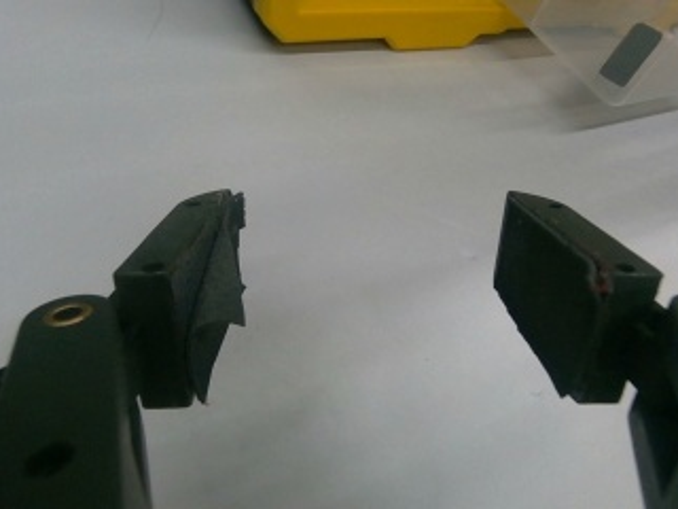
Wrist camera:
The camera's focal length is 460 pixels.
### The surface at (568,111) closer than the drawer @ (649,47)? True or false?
False

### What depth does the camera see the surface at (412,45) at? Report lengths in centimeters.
25.9cm

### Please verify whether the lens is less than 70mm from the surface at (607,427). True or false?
False

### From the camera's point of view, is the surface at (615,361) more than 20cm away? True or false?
False

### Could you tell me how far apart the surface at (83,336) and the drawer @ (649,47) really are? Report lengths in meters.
0.246m

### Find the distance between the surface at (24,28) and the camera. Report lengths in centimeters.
20.8cm

